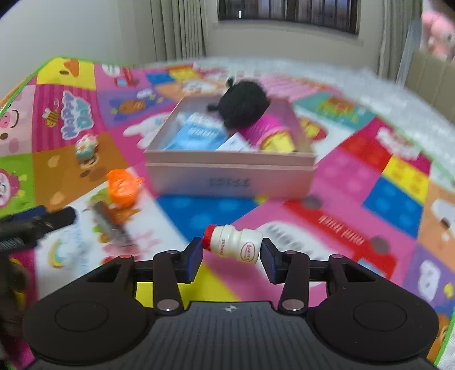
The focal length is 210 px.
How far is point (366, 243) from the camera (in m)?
0.200
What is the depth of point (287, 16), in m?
1.418
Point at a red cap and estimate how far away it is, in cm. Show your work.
Location: (208, 237)
Opposite edges: (205, 249), (211, 225)
Size in the image = √((211 - 205)² + (249 - 225)²) = 25 px
Actual size ≈ 1.7 cm
Distance = focal length × actual size / size in the image = 210 × 1.7 / 25 = 14.3 cm
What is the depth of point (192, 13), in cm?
135.9
